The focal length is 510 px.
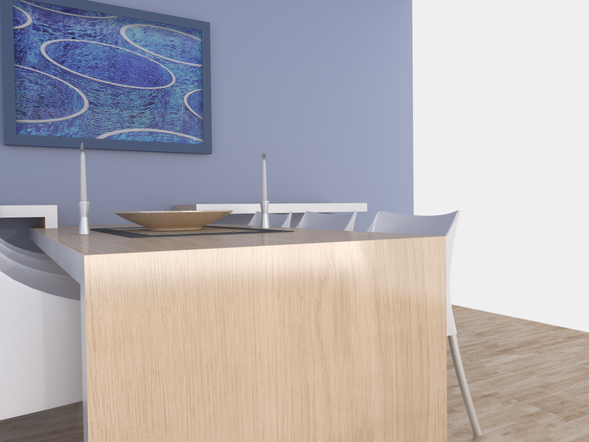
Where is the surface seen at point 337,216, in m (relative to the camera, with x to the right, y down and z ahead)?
(0.21, -0.02, 2.51)

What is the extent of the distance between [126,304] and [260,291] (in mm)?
307

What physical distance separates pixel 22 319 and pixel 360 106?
355cm

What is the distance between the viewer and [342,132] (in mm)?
4170

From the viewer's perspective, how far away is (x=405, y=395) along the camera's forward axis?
1.45 metres

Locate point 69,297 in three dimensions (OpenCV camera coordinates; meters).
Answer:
(-0.68, 0.23, 1.55)

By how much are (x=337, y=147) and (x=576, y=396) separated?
8.37 feet

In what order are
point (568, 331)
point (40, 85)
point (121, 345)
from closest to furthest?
point (121, 345) → point (40, 85) → point (568, 331)

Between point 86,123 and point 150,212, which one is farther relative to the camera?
point 86,123

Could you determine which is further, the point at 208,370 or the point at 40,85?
the point at 40,85

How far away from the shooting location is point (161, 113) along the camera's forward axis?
3.36m

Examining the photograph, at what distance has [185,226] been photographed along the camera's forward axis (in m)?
2.08

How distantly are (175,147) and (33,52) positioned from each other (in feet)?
3.21

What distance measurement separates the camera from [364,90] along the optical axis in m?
4.27

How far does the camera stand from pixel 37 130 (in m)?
3.00

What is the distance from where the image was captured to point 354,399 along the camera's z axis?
135 cm

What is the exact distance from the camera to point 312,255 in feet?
4.20

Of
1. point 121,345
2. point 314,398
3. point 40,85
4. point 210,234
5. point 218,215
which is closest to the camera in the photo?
point 121,345

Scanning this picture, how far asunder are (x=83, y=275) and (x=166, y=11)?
288 centimetres

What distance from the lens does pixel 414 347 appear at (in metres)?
1.46

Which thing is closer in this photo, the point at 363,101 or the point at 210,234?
the point at 210,234

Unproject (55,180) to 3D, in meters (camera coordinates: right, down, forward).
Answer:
(-1.46, -0.25, 3.11)

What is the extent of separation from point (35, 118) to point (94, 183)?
0.50 metres
